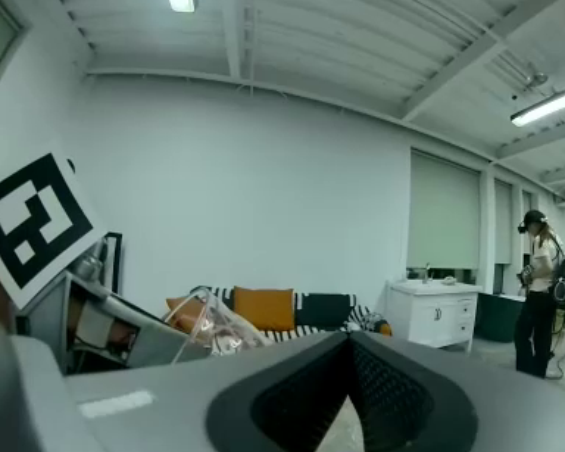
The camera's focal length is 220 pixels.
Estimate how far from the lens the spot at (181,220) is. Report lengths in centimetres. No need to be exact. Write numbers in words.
two hundred eleven centimetres
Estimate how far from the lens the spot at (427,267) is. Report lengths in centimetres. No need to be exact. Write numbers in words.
two hundred twenty-three centimetres
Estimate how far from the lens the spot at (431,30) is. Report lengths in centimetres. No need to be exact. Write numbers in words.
one hundred eight centimetres
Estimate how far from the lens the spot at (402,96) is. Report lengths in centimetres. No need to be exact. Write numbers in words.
one hundred ninety-five centimetres
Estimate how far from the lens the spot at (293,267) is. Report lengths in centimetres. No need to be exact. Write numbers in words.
two hundred twelve centimetres
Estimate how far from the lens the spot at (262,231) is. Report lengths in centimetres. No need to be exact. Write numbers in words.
two hundred thirteen centimetres
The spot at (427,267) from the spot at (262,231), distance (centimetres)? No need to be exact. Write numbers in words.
one hundred ninety-four centimetres
